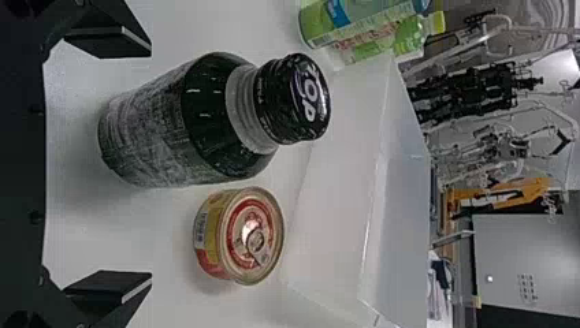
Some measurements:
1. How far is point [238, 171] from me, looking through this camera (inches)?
Looks like 5.7 inches.
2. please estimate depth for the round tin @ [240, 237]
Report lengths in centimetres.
It's about 22.8 centimetres away.
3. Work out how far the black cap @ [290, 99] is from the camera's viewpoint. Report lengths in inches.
Somewhere near 4.6 inches.
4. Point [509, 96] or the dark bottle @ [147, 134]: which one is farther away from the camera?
Point [509, 96] is the farther one.
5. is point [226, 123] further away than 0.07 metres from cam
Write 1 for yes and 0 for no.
1
